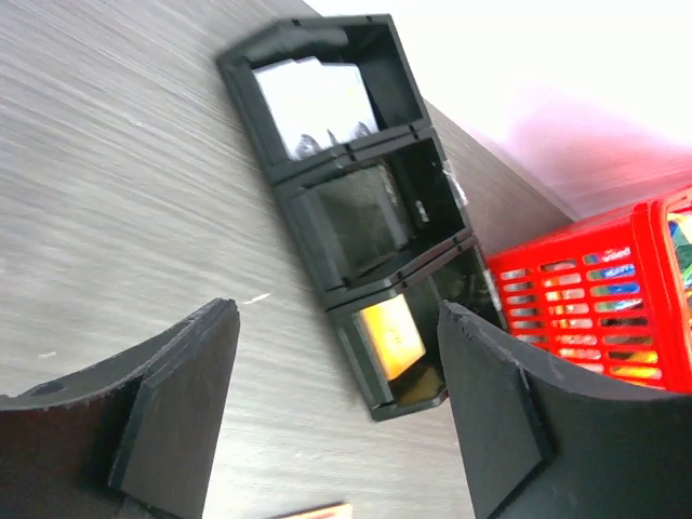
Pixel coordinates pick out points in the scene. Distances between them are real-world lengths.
Straight-line distance, point (7, 372) to point (130, 427): 26.9 centimetres.
The depth at point (447, 36) is 50.5 centimetres.
A string stretched from point (244, 150) to point (447, 36) would measure 29.4 centimetres.
Measured from the camera, point (244, 150) is 39.4 centimetres away.
From where the picture was taken, point (130, 427) is about 7.5 centimetres away.
The camera is separated from point (7, 372) by 27.0 centimetres.
As far as I can tell, point (570, 76) is 52.3 centimetres from the camera.
The z-distance from the camera to point (522, 268) is 46.1 centimetres.
